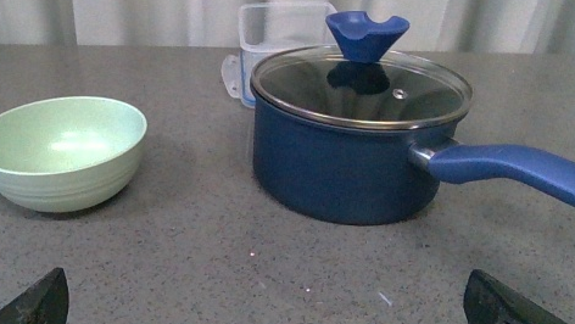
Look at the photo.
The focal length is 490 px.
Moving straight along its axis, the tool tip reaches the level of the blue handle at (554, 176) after 140 millimetres.
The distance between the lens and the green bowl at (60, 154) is 428 millimetres.
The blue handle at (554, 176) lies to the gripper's right.
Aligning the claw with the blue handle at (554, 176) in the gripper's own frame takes 167 millimetres right and 57 millimetres down.
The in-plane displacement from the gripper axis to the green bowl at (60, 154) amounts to 147 millimetres left and 130 millimetres down.
